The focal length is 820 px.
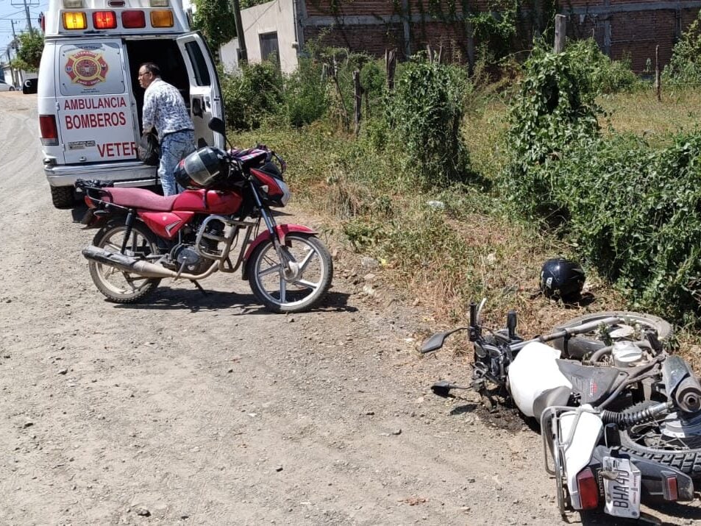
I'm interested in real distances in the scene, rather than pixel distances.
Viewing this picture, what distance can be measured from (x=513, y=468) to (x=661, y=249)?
2135 mm

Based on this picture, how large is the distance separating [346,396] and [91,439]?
56.7 inches

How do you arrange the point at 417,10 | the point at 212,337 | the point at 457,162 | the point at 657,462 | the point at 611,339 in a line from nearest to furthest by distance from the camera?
the point at 657,462 → the point at 611,339 → the point at 212,337 → the point at 457,162 → the point at 417,10

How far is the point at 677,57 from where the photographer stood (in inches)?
1048

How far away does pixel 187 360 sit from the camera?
18.3 feet

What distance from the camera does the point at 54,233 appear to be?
369 inches

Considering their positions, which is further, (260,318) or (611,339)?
(260,318)

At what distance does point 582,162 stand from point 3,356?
15.0ft

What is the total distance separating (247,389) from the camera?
5.07 m

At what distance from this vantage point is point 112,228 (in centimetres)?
675

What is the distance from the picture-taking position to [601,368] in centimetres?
397

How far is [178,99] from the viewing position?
8.36 metres

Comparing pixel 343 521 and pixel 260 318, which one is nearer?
pixel 343 521

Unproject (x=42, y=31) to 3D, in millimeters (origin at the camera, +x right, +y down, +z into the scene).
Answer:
(-3574, -2692, 9722)

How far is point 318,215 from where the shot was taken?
9280mm

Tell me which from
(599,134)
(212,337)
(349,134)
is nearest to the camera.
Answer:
(212,337)

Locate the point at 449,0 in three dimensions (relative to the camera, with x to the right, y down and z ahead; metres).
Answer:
(3.21, -8.55, 26.58)

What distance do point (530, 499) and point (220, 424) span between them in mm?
1784

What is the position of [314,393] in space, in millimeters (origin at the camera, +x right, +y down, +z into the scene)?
(-217, 789, 4986)

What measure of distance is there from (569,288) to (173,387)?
9.45 ft

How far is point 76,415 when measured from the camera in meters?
4.78

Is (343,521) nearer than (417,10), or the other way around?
(343,521)

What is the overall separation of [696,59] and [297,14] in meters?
13.0
